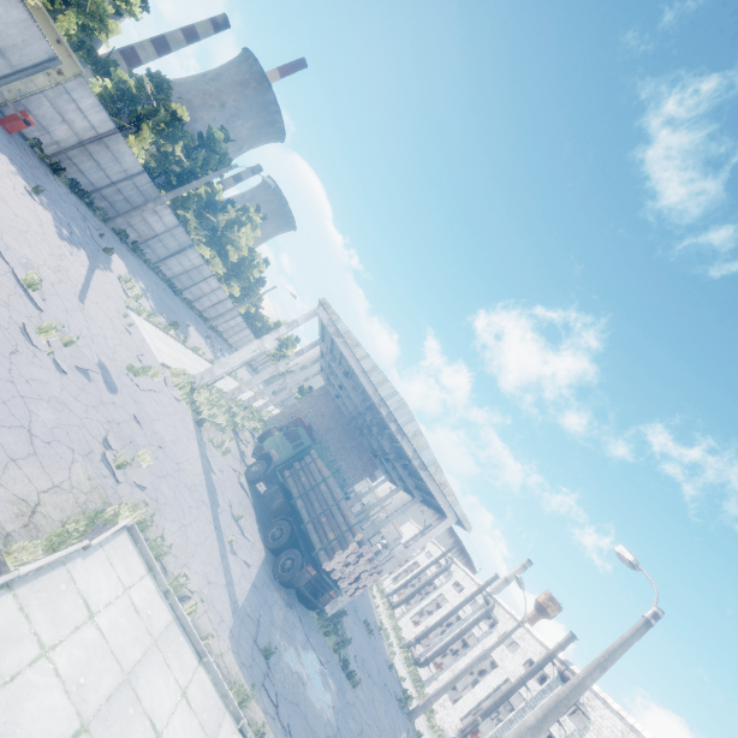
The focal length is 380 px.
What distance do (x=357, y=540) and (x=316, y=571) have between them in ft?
6.66

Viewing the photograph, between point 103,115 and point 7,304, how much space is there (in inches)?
633

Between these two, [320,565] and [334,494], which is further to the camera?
[334,494]

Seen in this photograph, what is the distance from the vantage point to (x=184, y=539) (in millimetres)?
9757

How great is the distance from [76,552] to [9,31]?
10404 mm

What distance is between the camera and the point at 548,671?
30168 mm

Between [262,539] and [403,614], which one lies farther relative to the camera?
[403,614]

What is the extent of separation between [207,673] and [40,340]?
806 cm

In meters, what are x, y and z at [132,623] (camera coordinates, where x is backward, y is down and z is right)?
(-6.39, 4.27, -3.97)

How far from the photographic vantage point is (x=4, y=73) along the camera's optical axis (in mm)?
8531

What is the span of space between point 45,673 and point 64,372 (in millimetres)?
6496

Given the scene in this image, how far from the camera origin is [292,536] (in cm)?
1590

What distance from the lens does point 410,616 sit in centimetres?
4865

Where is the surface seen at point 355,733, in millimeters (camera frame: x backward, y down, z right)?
(-12913, 12414, -486)

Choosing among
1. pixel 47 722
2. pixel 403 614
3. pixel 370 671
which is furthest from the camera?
pixel 403 614

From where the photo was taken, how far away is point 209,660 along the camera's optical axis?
7525 mm

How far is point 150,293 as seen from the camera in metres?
24.3

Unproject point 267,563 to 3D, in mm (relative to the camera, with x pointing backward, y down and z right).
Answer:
(-14794, 7531, -3952)

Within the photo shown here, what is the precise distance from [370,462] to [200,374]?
24.3 m

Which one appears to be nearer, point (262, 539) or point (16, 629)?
point (16, 629)

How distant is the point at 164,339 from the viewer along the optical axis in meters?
20.4

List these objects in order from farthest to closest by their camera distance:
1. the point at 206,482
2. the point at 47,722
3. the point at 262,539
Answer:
the point at 262,539, the point at 206,482, the point at 47,722

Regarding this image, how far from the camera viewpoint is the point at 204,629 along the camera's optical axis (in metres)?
8.25
